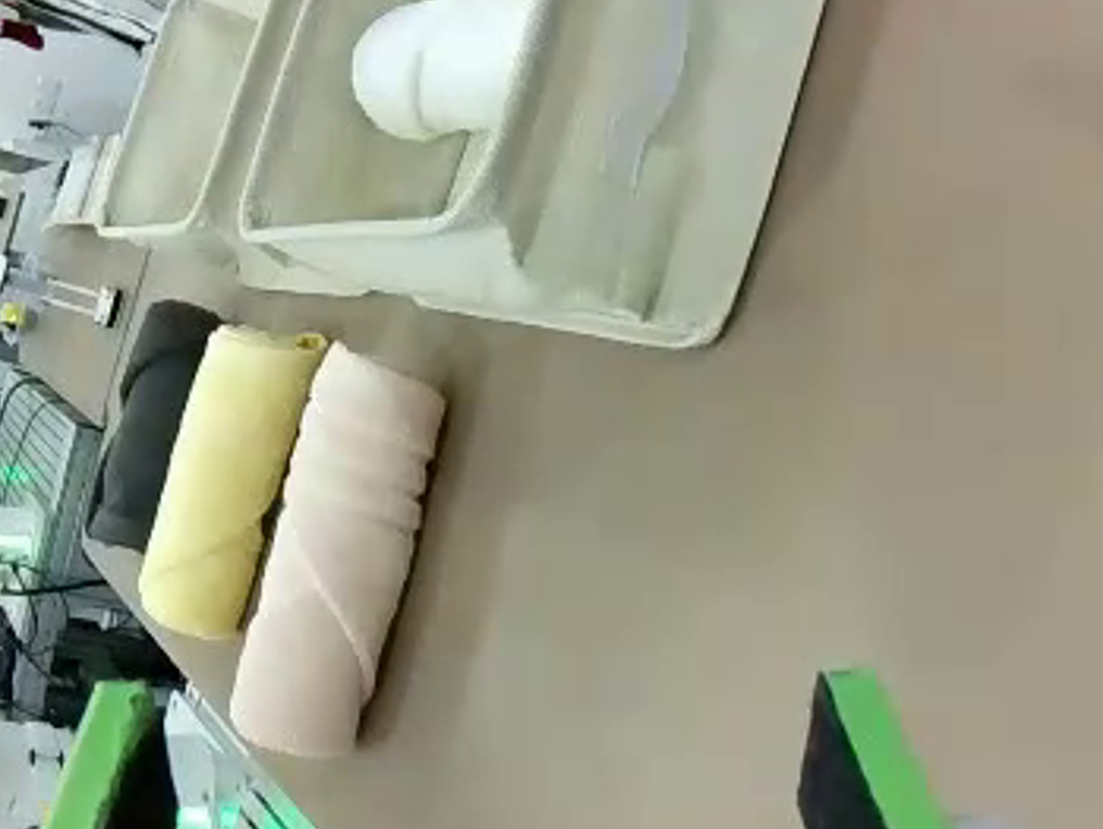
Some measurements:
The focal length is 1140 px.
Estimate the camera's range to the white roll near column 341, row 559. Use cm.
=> 58.0
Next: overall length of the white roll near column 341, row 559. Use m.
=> 0.208
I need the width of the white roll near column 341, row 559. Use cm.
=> 7.2
